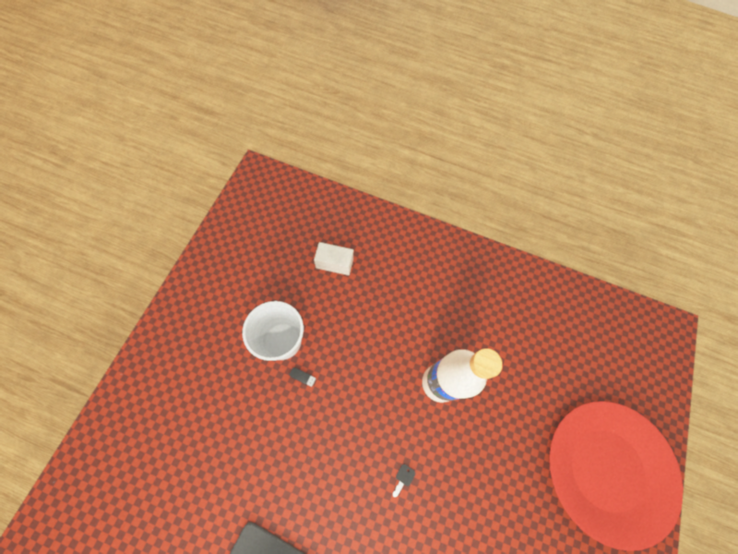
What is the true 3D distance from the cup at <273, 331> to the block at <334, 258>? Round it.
approximately 16 cm
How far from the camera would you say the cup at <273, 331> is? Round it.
approximately 64 cm
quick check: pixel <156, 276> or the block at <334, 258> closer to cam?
the block at <334, 258>
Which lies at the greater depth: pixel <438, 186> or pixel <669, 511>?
pixel <438, 186>
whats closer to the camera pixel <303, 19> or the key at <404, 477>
the key at <404, 477>
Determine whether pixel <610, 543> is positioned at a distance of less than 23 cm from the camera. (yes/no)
no
